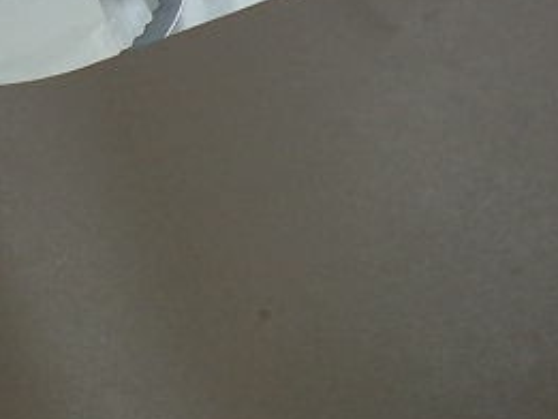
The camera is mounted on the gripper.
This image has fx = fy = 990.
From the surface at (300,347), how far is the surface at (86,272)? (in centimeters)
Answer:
6.8 cm
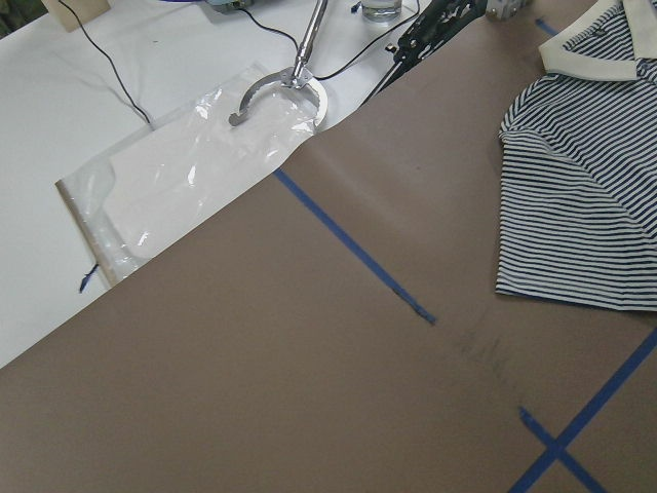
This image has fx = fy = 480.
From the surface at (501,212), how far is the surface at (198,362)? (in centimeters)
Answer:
35.0 cm
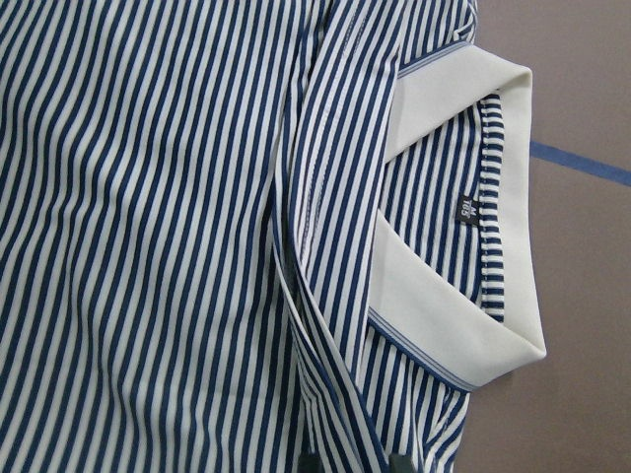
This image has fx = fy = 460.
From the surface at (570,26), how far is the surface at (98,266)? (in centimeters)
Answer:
32.0 cm
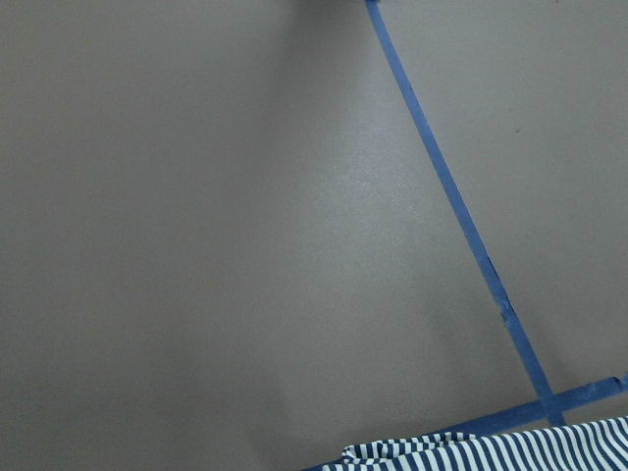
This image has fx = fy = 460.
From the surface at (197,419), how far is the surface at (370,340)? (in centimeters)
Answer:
10.3 cm
